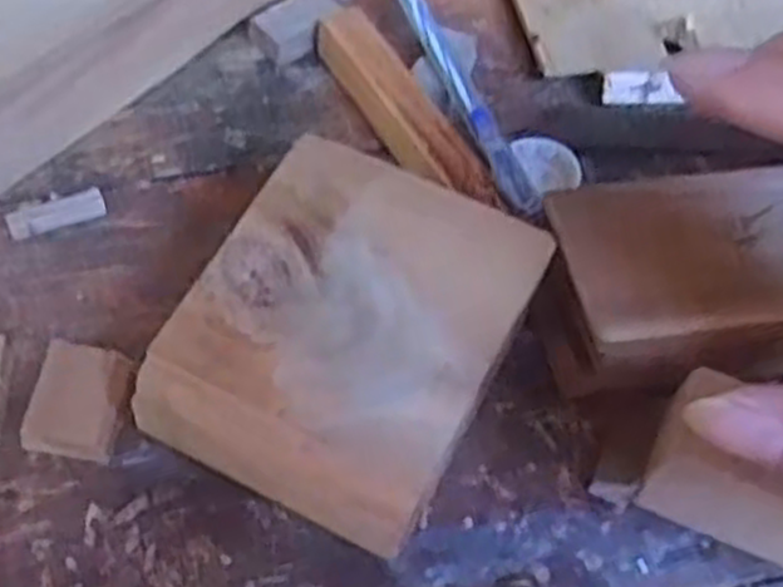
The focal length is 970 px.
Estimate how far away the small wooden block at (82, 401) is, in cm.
28.9
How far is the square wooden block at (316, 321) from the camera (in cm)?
28.3
